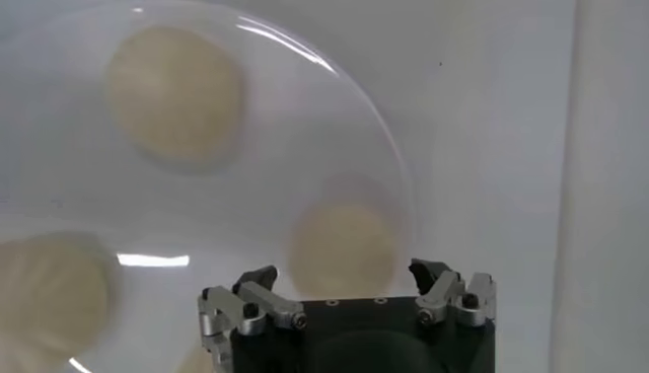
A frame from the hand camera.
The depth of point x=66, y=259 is 8 inches.
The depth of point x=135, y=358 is 9 inches.
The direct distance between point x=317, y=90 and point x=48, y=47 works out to 7 inches.
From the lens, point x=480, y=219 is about 12 inches away.
